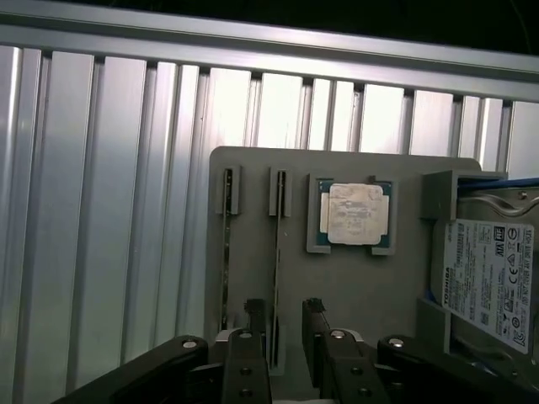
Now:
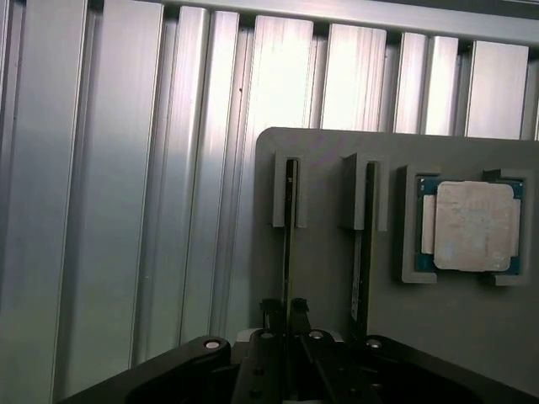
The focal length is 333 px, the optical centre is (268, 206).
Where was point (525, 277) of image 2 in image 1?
[393, 249]
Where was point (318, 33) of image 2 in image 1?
[257, 77]
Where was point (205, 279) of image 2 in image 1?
[176, 250]
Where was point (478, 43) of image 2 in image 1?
[368, 85]
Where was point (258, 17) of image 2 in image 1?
[212, 69]
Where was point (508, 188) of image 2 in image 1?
[379, 188]
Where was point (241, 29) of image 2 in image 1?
[201, 75]
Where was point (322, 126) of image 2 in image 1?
[257, 143]
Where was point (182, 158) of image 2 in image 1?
[159, 165]
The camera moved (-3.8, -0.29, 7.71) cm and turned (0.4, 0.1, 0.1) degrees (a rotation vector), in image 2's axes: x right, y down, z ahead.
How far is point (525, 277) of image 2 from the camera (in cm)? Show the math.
In image 1: (393, 249)
Lens distortion: small
Corrected for the turn = (393, 249) rotated by (-0.4, -0.1, -0.1) degrees = (393, 251)
Shift in x = 393 − 525 = -132 px
Pixels from centre = 393 − 268 = 125 px
Depth = (focal length × move right − pixels from centre × move ahead) ÷ shift = (333 × (-3.8) − 125 × 7.71) ÷ (-132) = (-1265.4 − 963.75) ÷ (-132) = -2229.15 ÷ (-132) = 16.9 cm
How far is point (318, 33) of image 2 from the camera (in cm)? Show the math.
In image 1: (257, 77)
Lens distortion: small
Corrected for the turn = (257, 77) rotated by (-0.4, -0.1, -0.1) degrees = (256, 80)
Shift in x = 256 − 318 = -62 px
Pixels from centre = 256 − 268 = -12 px
Depth = (focal length × move right − pixels from centre × move ahead) ÷ shift = (333 × (-3.8) − (-12) × 7.71) ÷ (-62) = (-1265.4 − (-92.52)) ÷ (-62) = -1172.88 ÷ (-62) = 18.9 cm
